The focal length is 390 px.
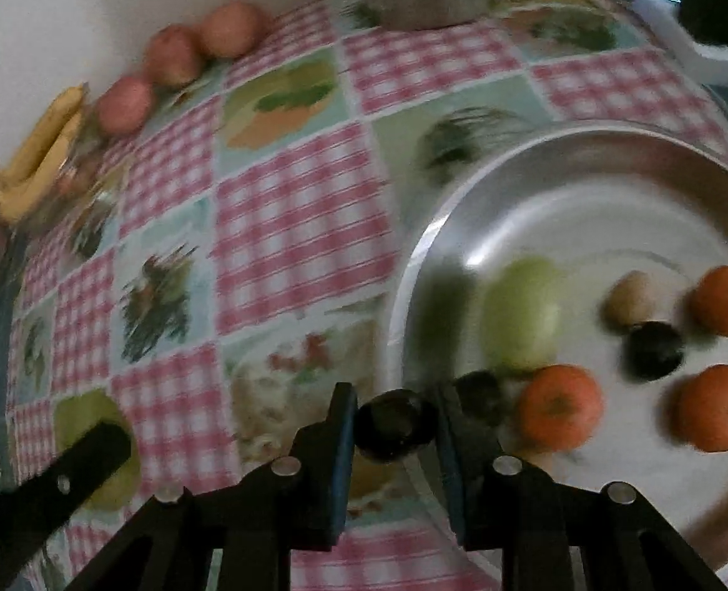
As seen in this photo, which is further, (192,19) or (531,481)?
(192,19)

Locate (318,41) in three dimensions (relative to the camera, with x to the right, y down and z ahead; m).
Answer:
(-0.048, -0.242, 0.306)

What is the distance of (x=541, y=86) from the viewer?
210mm

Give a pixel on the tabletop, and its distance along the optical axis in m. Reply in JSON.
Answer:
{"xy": [293, 217], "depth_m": 0.238}

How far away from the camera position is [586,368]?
15.5 cm

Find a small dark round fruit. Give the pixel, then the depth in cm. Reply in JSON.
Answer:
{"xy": [393, 424], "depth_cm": 10.5}

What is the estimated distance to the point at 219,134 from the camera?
29.7 centimetres

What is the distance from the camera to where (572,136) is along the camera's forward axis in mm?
159

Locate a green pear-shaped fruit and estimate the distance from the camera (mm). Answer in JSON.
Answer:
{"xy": [521, 314], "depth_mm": 142}

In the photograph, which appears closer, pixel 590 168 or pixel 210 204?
pixel 590 168

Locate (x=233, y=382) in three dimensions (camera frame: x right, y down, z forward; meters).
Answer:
(-0.078, 0.052, 0.215)

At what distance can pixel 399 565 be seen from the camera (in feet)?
0.501

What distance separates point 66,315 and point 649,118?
527 millimetres

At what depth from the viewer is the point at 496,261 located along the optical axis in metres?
0.181

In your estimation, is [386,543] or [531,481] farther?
[386,543]

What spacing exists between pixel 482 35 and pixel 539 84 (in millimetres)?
77

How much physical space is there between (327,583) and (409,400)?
0.438 ft

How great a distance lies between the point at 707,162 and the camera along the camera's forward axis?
0.427 feet

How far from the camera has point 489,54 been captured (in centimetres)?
23.3

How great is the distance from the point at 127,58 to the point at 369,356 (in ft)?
1.569
